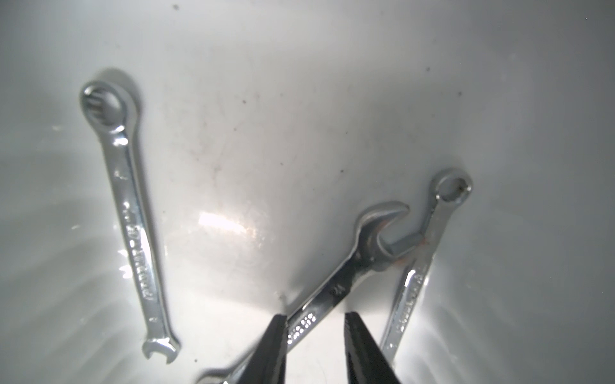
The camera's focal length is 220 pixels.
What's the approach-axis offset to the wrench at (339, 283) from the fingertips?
Looks like 0.7 centimeters.
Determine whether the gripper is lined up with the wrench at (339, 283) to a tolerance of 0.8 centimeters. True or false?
false
